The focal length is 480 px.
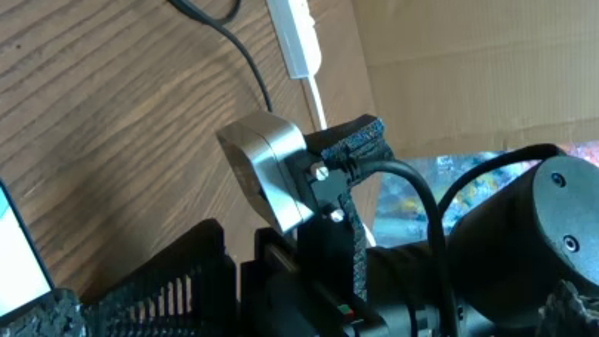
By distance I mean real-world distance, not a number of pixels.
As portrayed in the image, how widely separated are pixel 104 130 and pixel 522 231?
20.5 centimetres

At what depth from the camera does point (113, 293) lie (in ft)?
0.736

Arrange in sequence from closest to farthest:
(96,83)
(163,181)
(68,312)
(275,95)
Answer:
(68,312) < (96,83) < (163,181) < (275,95)

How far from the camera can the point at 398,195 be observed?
103.3 centimetres

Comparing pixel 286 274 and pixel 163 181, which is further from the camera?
pixel 163 181

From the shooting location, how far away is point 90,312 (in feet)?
0.729

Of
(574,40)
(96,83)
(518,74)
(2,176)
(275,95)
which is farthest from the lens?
(518,74)

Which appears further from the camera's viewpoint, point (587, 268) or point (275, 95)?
point (275, 95)

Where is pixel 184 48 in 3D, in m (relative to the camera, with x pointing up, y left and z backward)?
(0.083, 0.079, -0.331)

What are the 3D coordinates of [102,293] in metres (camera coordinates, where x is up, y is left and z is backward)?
(-0.057, 0.090, -0.227)

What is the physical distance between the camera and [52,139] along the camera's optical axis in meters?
0.223

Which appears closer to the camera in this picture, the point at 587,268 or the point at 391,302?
the point at 587,268

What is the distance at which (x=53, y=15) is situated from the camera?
9.03 inches

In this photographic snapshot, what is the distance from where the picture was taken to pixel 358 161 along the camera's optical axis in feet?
0.597

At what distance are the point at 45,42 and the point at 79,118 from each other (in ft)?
0.127

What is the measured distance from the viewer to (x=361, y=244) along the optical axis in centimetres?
19.0

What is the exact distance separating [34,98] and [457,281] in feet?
0.672

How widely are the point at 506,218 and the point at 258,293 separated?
11.9cm

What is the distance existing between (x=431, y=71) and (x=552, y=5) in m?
0.225

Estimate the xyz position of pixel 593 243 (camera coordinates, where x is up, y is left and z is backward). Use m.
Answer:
(-0.027, -0.107, -0.170)

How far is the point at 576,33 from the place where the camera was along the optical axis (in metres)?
0.776

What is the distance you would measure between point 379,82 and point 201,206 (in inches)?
25.04

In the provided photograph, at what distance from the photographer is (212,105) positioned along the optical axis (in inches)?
14.08
